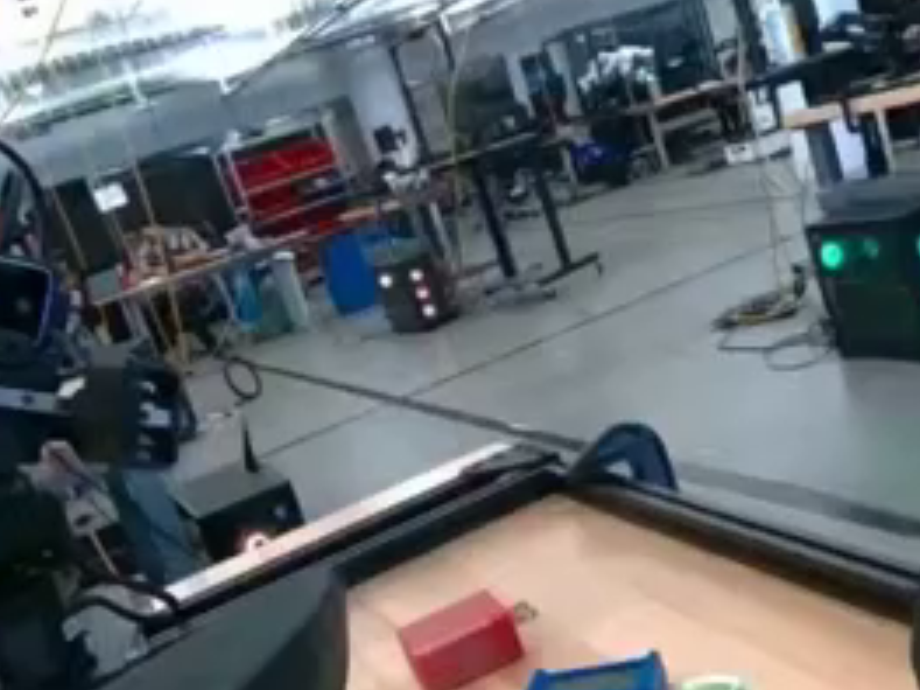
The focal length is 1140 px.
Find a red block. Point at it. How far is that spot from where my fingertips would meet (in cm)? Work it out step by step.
Where the fingertips would meet: pixel (647, 618), depth: about 10.9 cm
Red block: pixel (460, 642), depth: about 58.6 cm
Forward = object depth - fingertip depth = 58.6 - 10.9 = 47.7 cm
Right of the fingertips: about -5.0 cm
Down from the fingertips: about 9.4 cm
Total distance = sqrt(forward^2 + right^2 + down^2) = sqrt(47.7^2 + (-5.0)^2 + 9.4^2) = 48.9 cm
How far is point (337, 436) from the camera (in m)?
4.74
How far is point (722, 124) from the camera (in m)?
5.61
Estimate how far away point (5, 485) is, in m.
0.67
